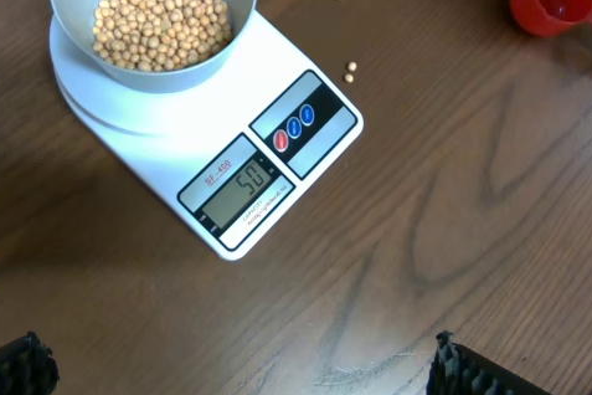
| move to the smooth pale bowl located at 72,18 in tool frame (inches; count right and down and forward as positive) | -4.0, -3.0, 7.7 |
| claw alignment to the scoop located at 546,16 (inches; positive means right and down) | 9.7, -3.1 |
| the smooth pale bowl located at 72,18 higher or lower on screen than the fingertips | higher |
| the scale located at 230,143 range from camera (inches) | 11.2 |
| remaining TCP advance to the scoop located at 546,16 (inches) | 11.6 |
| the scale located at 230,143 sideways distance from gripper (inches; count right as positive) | -0.4 |
